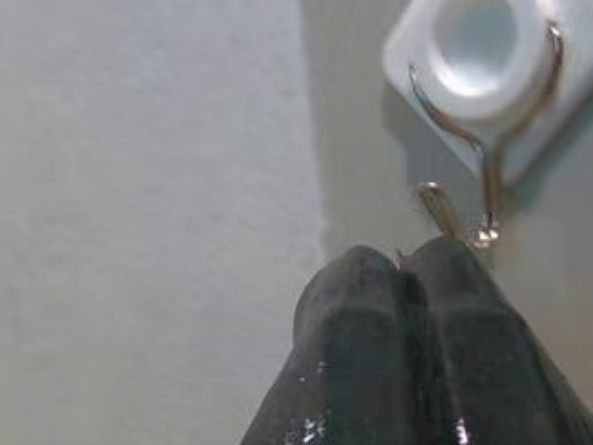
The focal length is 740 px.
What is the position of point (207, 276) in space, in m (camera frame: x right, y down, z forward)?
(-0.026, 0.016, 0.217)

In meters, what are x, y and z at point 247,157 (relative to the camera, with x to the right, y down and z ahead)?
(-0.013, -0.017, 0.199)

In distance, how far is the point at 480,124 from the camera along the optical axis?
135mm

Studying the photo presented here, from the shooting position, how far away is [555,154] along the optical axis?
0.416 feet

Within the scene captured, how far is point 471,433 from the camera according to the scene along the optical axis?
0.061 metres

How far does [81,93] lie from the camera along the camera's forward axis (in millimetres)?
261

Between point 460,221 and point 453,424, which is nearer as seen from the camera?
point 453,424

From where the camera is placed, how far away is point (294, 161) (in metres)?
0.184

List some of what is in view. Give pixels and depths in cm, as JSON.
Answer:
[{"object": "metal hook", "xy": [486, 194], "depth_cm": 13.7}]

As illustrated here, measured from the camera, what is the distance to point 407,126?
15.3cm

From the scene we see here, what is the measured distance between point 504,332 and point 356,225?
9.8 cm

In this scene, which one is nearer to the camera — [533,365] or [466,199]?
[533,365]

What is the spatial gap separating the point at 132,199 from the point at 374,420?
195 mm

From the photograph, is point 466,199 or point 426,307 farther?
point 466,199

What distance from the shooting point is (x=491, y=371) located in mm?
66

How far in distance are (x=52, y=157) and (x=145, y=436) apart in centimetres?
10.9

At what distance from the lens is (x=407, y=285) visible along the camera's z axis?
0.082 meters

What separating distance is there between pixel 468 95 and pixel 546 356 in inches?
2.86
